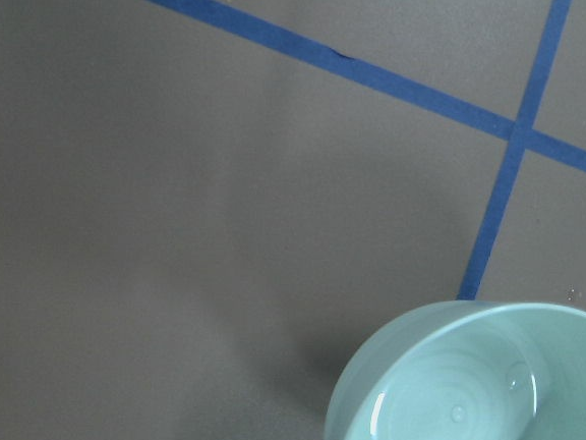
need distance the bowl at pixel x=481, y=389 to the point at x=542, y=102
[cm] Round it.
About 14 centimeters.
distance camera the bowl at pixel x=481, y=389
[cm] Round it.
20 centimeters, roughly.
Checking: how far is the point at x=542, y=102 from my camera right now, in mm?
The camera is 230 millimeters from the point at x=542, y=102.
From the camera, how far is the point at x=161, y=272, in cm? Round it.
It's 20 centimeters away.
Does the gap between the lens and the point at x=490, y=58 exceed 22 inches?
no
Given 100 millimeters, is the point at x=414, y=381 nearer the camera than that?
no
